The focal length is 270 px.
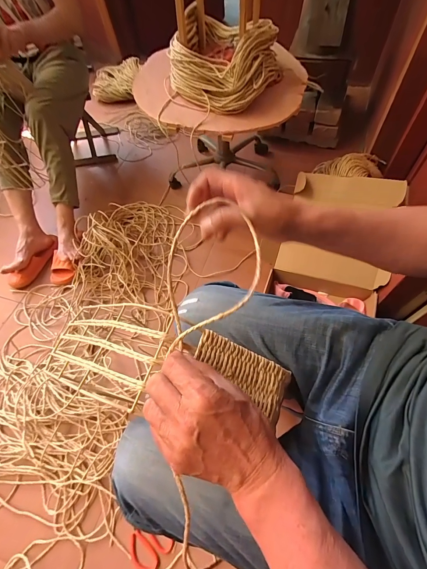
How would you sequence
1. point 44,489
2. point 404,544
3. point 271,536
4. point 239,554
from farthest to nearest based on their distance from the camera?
1. point 44,489
2. point 239,554
3. point 404,544
4. point 271,536

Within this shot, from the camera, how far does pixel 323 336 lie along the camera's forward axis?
15.05 inches

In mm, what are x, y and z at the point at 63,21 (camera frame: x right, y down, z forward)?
(-475, -843, 929)

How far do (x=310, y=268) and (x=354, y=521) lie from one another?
65.2cm

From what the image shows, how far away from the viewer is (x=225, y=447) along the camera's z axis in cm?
23.0

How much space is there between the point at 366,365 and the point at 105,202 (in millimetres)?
1230

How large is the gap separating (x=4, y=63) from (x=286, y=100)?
2.764ft

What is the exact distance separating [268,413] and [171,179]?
106.8 centimetres

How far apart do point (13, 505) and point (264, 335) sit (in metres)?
0.817

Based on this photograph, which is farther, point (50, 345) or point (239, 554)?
point (50, 345)

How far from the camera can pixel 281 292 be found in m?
0.903

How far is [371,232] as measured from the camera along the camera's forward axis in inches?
13.11

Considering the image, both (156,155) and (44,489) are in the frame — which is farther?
(156,155)

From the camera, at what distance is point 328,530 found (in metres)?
0.213

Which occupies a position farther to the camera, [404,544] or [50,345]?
[50,345]

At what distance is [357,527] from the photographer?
0.930 ft

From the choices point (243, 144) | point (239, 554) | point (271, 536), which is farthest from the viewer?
point (243, 144)

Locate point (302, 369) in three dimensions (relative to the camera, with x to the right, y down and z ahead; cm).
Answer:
(13.0, 12.4, 38.9)

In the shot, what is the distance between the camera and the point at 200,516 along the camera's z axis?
0.312 meters

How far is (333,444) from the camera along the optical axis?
12.84 inches

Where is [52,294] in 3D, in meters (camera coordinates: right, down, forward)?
(-0.569, 0.036, 1.009)

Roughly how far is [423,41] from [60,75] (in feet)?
3.770

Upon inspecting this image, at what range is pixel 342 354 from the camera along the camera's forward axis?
379 mm
